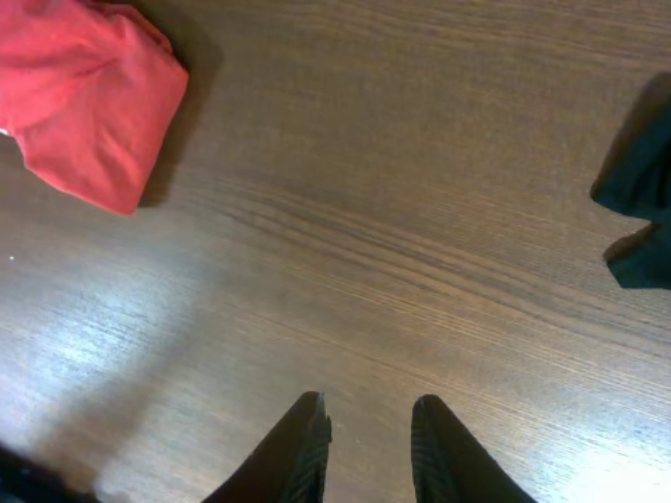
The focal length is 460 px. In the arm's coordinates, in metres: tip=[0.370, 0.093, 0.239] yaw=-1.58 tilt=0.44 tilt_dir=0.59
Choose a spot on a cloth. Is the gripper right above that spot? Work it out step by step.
Cloth: at (59, 70)
Where the gripper would land: (457, 277)
Offset right in the image ~ -0.307 m
Offset up in the image ~ 0.160 m
Image right, in the arm's axes = (cos(yaw), sin(yaw)) = (cos(-1.58), sin(-1.58)) = (-0.009, -1.000)
Image up, in the arm's axes = (-sin(yaw), cos(yaw)) = (1.000, -0.009)
Move = offset right * image right + offset up * image up = -0.307 * (-0.009, -1.000) + 0.160 * (1.000, -0.009) = (0.163, 0.306) m
Goal = tip + move = (0.370, 0.093) + (0.163, 0.306) = (0.533, 0.399) m
Distance to move = sqrt(0.163**2 + 0.306**2) = 0.347 m
Lined up (within 0.02 m)? 0.347 >= 0.02, so no
